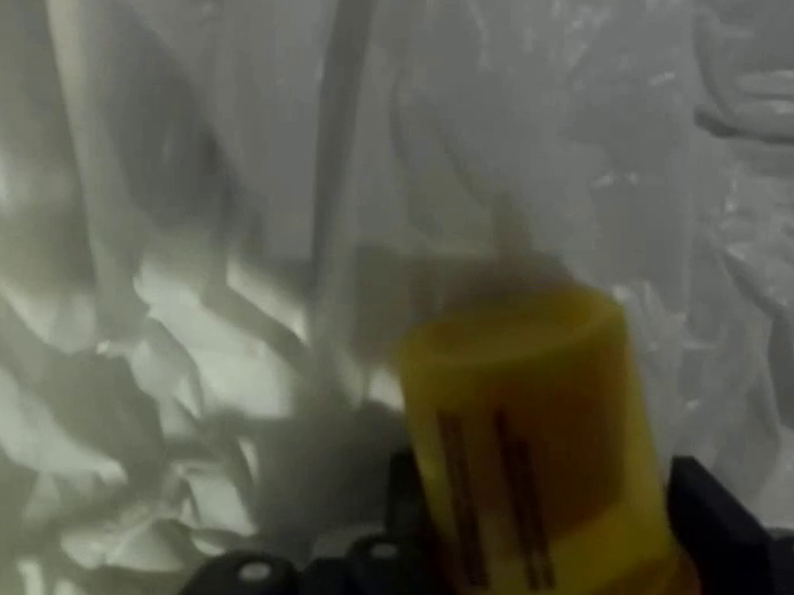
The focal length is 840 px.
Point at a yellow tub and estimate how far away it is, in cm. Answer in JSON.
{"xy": [539, 455], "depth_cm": 12.3}
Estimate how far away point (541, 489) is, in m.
0.124
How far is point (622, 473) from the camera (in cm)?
12.7
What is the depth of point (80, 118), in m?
0.130
